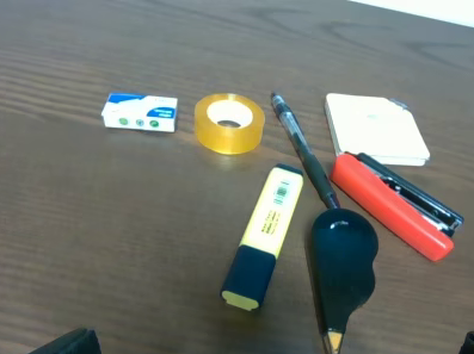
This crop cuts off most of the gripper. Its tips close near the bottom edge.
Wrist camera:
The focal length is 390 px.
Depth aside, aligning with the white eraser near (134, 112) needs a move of 10.7cm left and 1.3cm up.
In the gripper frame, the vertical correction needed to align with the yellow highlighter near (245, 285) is 5.9cm down.
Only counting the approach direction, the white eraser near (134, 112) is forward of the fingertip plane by 22.6cm.
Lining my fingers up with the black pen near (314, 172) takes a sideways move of 2.9cm right.
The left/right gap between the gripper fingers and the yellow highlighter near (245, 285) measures 1.7cm left.
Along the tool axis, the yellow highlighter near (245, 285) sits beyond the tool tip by 10.7cm.
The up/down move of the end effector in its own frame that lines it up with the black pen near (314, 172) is 2.9cm down.
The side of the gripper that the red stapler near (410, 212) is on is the right.
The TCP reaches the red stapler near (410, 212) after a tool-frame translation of 9.4cm right, 4.5cm down and 17.3cm forward.
